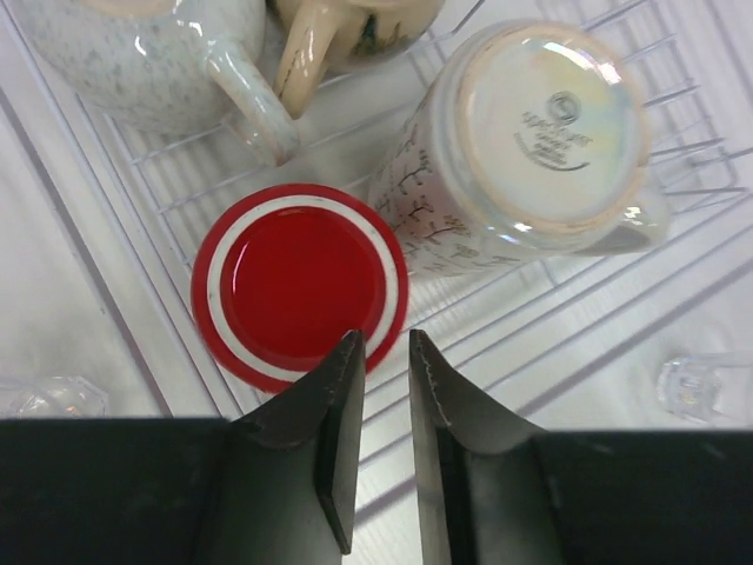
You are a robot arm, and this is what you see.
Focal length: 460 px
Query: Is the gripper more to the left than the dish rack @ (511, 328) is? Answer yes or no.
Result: Yes
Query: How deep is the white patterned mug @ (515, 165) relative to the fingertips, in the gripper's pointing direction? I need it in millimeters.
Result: 50 millimeters forward.
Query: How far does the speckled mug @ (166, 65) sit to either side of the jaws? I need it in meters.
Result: Should be 0.084 meters to the left.
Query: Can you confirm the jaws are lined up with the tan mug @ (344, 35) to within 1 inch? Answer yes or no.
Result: No
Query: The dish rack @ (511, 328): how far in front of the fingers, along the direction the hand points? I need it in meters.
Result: 0.091 meters in the pointing direction.
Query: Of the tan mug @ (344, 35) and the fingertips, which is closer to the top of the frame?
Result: The tan mug @ (344, 35) is nearer the top of the frame than the fingertips.
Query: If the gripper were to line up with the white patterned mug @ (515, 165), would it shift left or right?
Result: Right!
